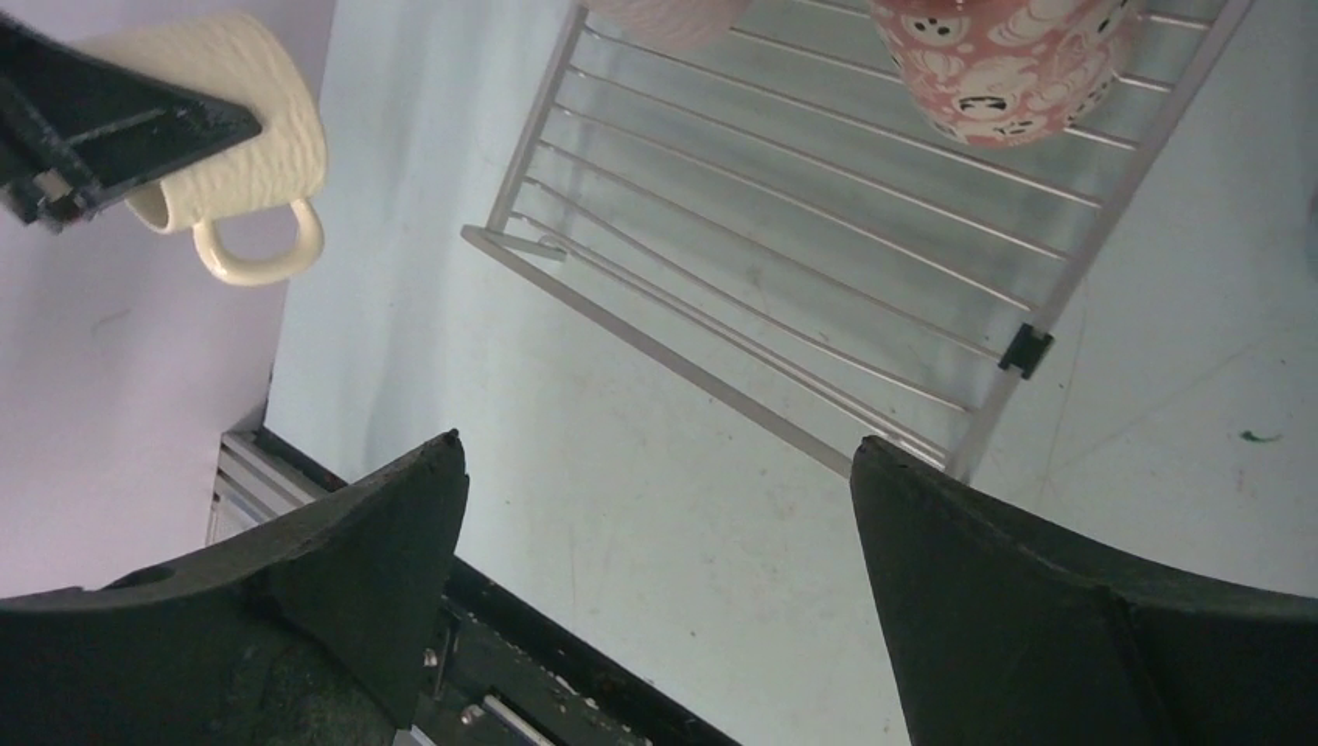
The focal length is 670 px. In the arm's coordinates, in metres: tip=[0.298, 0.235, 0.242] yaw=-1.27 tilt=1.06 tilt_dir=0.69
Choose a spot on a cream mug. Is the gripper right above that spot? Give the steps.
Cream mug: pixel (216, 55)
Where the gripper would land: (914, 423)
Gap right in the image ≈ -0.273 m
Gap up in the image ≈ 0.179 m
Image right, in the arm's axes = (cos(yaw), sin(yaw)) = (cos(-1.27), sin(-1.27)) = (0.296, -0.955)
Image up, in the arm's axes = (-sin(yaw), cos(yaw)) = (0.955, 0.296)
Move = gap right * image right + gap up * image up = -0.273 * (0.296, -0.955) + 0.179 * (0.955, 0.296) = (0.090, 0.314) m
Target = tip + move = (0.298, 0.235) + (0.090, 0.314) = (0.388, 0.549) m
Length of the move = sqrt(0.090^2 + 0.314^2) = 0.327 m
Lined up (within 0.02 m)? 0.327 >= 0.02, so no
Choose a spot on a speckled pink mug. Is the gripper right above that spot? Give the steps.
Speckled pink mug: pixel (1009, 62)
Where the gripper would land: (914, 423)
Gap right in the image ≈ 0.061 m
Gap up in the image ≈ 0.118 m
Image right, in the arm's axes = (cos(yaw), sin(yaw)) = (cos(-1.27), sin(-1.27)) = (0.296, -0.955)
Image up, in the arm's axes = (-sin(yaw), cos(yaw)) = (0.955, 0.296)
Move = gap right * image right + gap up * image up = 0.061 * (0.296, -0.955) + 0.118 * (0.955, 0.296) = (0.131, -0.023) m
Target = tip + move = (0.298, 0.235) + (0.131, -0.023) = (0.429, 0.212) m
Length of the move = sqrt(0.131^2 + (-0.023)^2) = 0.133 m
Lined up (within 0.02 m)? 0.133 >= 0.02, so no
